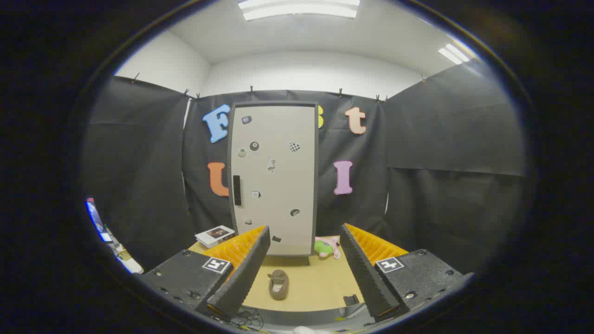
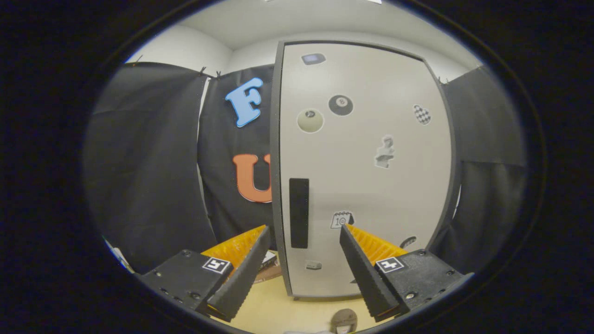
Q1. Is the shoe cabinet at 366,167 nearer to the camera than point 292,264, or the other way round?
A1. The shoe cabinet at 366,167

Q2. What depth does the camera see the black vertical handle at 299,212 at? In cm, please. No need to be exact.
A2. About 27 cm

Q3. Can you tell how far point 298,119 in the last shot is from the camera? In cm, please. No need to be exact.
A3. About 25 cm

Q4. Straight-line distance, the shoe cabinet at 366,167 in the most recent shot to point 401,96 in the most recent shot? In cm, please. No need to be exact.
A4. About 18 cm

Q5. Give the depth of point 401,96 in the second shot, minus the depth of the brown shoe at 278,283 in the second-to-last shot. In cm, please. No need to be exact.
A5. -32 cm

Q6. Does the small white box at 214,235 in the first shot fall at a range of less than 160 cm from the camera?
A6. Yes

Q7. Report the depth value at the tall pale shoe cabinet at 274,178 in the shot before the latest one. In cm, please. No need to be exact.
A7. About 62 cm

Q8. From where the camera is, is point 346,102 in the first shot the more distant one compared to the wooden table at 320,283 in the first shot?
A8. Yes

